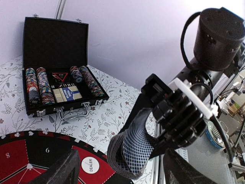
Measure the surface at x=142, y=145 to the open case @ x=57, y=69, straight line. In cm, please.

48.3 cm.

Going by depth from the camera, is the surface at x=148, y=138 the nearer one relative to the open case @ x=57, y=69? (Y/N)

Y.

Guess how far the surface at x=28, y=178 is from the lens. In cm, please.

19.7 cm.

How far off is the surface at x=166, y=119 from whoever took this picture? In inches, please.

2.8 in.

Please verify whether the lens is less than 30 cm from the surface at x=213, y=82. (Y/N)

Y.

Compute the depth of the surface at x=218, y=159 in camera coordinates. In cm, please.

49.7 cm.

